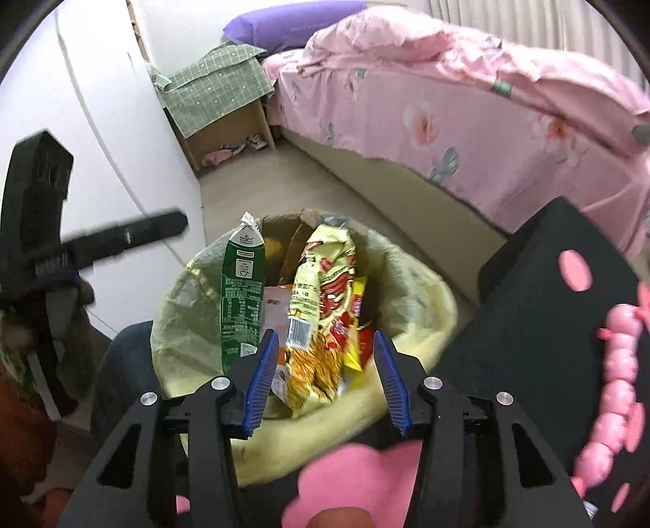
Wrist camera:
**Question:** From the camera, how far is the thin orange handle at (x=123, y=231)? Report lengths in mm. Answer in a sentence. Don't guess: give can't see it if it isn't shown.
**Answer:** can't see it

**Question:** Where in the image do you see a pink floral quilt, and how far from the camera (in mm)? Don't guess: give can't see it if it isn't shown.
**Answer:** (x=467, y=101), 323 mm

**Question:** Work out which of the yellow bag at (x=418, y=308) and pixel (x=380, y=485) is closer to the camera. Answer in a sentence. Don't guess: give can't see it if it isn't shown.
**Answer:** It looks like pixel (x=380, y=485) is nearer.

**Question:** How far does pixel (x=125, y=264) lie from the point of view of this shot? Report lengths in mm. Tell me briefly.
**Answer:** Looks like 364 mm.

**Question:** Locate a green cloth and estimate the distance from the camera (mm). Don't guess: give can't see it if it isn't shown.
**Answer:** (x=219, y=101), 1130 mm

